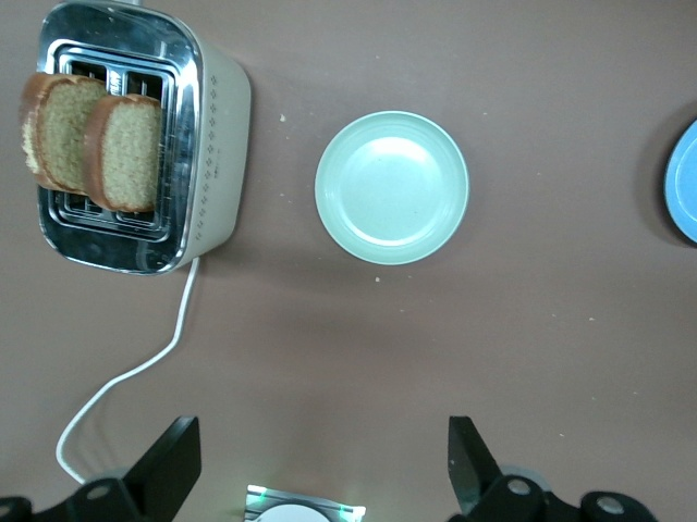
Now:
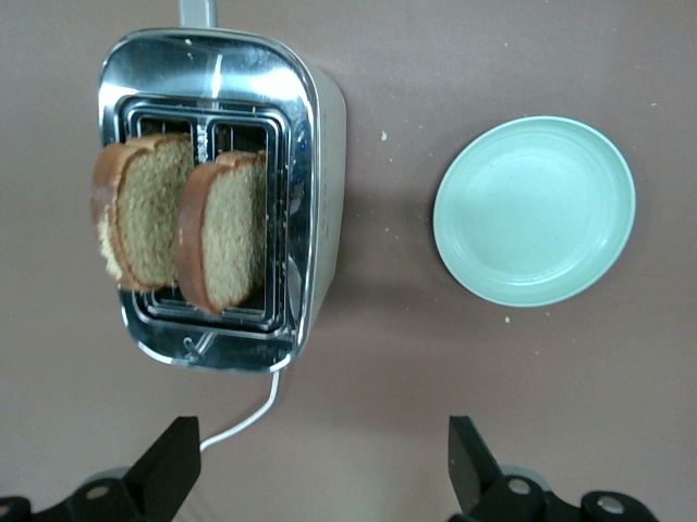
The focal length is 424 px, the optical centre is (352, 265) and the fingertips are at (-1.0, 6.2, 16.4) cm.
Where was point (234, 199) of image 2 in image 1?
[134, 126]
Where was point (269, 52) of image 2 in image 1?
[168, 24]
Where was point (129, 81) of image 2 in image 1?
[63, 32]
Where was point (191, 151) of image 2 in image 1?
[106, 89]
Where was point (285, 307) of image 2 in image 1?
[170, 219]
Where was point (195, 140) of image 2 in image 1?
[110, 82]
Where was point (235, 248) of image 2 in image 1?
[132, 165]
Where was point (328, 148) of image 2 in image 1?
[219, 107]
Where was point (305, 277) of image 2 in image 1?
[187, 197]
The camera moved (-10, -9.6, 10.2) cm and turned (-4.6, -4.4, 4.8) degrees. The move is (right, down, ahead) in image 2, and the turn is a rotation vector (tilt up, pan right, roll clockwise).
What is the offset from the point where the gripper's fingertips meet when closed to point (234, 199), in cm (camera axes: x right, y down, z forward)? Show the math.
Same point in image 1: (134, 126)
Lens distortion: small
Without the rotation = (134, 126) rotated by (4.6, 4.4, -4.8) degrees = (156, 111)
Shift in y = 111 - 199 = -88 px
Pixels from centre = 111 - 265 = -154 px
Depth = (focal length * move down - pixels from centre * move ahead) / shift = (424 * (-9.6) - (-154) * 10.2) / (-88) = (-4070.4 - (-1570.8)) / (-88) = -2499.6 / (-88) = 28.4 cm
Right of the camera = (x - centre x) * depth / focal length = (234 - 352) * 28.4 / 424 = -7.9 cm
Down from the camera = (y - centre y) * depth / focal length = (199 - 265) * 28.4 / 424 = -4.4 cm
Offset = (right, down, depth) - fingertips = (-7.9, -4.4, 28.4) - (-1.0, 6.2, 16.4) = (-6.9, -10.6, 12.0) cm
Would closing now pinch that exact spot? no
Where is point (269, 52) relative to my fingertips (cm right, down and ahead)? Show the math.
Same point in image 1: (168, 24)
Lens distortion: small
Without the rotation = (168, 24) rotated by (4.6, 4.4, -4.8) degrees = (177, 1)
Shift in x = 177 - 269 = -92 px
Pixels from centre = 177 - 352 = -175 px
Depth = (focal length * move right - pixels from centre * move ahead) / shift = (424 * (-10) - (-175) * 10.2) / (-92) = (-4240 - (-1785)) / (-92) = -2455 / (-92) = 26.7 cm
Right of the camera ~ -5.3 cm
Down from the camera ~ -13.6 cm
Offset = (right, down, depth) - fingertips = (-5.3, -13.6, 26.7) - (-1.0, 6.2, 16.4) = (-4.3, -19.8, 10.3) cm
Would closing now pinch that exact spot? no
